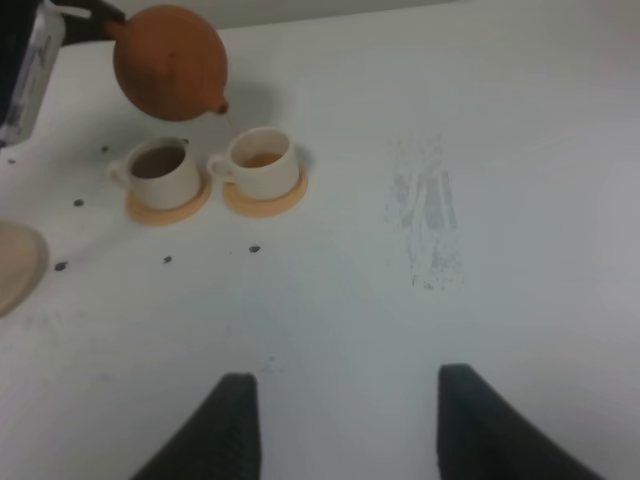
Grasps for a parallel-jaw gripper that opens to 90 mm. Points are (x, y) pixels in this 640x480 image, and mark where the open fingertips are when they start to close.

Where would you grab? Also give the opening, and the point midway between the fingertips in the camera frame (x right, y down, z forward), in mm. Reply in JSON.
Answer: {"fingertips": [[114, 200], [209, 174]], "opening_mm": 83, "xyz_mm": [-133, -49, 517]}

